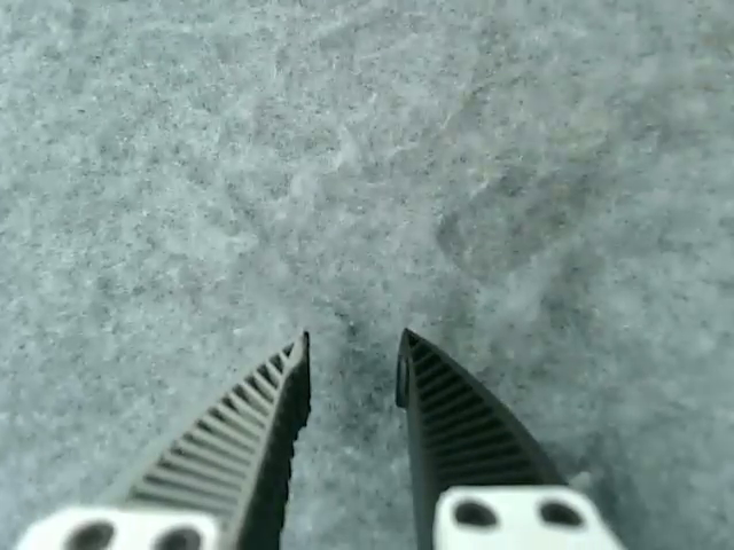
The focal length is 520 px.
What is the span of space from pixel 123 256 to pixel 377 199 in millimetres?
81

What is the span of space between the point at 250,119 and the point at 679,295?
0.463ft

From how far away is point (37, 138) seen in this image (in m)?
0.176

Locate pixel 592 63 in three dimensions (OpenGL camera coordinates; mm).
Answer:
(74, 71, -171)

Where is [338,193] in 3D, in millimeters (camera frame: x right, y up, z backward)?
(-9, 27, -161)

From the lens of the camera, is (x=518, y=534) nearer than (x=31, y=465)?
Yes

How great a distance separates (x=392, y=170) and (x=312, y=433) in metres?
0.083

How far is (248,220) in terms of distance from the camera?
161 mm

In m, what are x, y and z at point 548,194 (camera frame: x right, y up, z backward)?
(0.055, 0.026, -0.157)

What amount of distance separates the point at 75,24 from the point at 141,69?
36mm

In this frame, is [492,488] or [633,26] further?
[633,26]

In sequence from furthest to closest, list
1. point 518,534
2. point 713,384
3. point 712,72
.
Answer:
1. point 712,72
2. point 713,384
3. point 518,534

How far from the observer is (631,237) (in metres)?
0.152

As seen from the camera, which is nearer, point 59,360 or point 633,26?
point 59,360

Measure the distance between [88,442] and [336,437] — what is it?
70 mm

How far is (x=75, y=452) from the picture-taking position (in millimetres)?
145

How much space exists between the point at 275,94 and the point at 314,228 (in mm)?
51

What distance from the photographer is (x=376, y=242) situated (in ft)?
0.511

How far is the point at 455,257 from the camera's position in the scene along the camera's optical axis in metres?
0.153

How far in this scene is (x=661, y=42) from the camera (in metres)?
0.172

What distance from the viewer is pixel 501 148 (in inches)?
6.41

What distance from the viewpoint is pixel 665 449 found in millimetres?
134

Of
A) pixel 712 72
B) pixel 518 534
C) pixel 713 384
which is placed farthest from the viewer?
pixel 712 72
